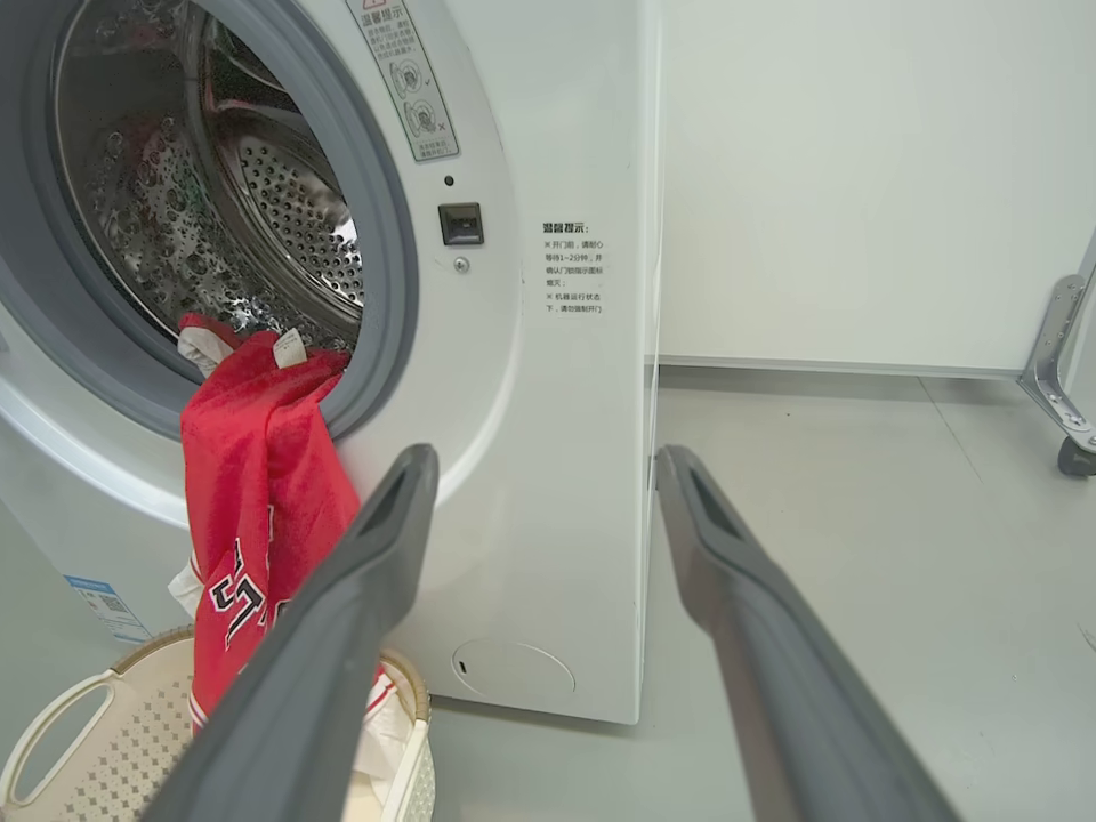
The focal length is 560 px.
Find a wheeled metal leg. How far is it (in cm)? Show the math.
Location: (1086, 446)
Edges: (1048, 306), (1075, 476)
Size in pixels = √((1075 - 1048)² + (476 - 306)²) = 172 px
Physical size ≈ 24.4 cm
Distance = focal length · physical size / size in pixels = 560 · 24.4 / 172 = 79.4 cm
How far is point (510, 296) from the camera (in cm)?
30.5
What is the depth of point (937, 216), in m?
0.745
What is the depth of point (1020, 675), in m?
0.537
